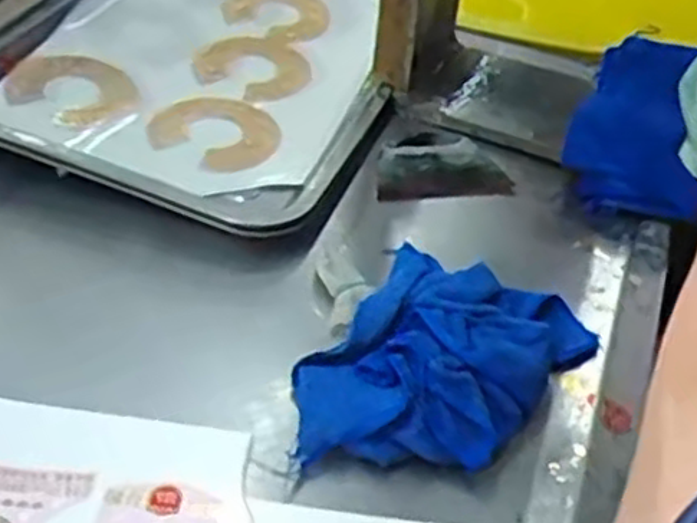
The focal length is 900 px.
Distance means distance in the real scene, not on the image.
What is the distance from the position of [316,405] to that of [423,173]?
213 mm

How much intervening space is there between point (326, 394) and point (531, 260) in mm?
179

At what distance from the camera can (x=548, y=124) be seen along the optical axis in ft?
2.13

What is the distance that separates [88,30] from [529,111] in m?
0.33

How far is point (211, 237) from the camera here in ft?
1.69

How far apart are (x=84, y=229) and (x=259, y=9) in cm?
29.1

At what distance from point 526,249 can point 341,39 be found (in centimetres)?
26.0

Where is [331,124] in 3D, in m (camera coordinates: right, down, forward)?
(-0.012, -0.095, 0.617)

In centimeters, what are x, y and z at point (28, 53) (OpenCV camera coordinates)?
(-22.1, -14.3, 61.1)

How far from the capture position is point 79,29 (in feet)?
2.10

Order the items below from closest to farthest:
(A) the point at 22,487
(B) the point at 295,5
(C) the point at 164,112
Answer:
1. (A) the point at 22,487
2. (C) the point at 164,112
3. (B) the point at 295,5

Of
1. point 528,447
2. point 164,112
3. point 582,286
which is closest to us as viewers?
point 528,447

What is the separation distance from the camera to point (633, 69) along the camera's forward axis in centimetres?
62.3

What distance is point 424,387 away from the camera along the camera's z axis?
42.5 cm

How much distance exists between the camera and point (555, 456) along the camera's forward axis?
44.1 centimetres

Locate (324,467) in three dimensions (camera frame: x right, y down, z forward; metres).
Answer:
(-0.011, 0.095, 0.417)

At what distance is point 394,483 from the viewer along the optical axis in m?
0.42

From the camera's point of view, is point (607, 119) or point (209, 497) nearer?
point (209, 497)

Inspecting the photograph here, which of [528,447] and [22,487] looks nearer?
[22,487]

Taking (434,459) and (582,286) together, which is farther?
(582,286)

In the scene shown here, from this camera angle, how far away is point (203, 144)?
57.9 centimetres

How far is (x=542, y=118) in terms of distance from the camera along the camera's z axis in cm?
65.2

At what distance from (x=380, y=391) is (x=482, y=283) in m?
0.10
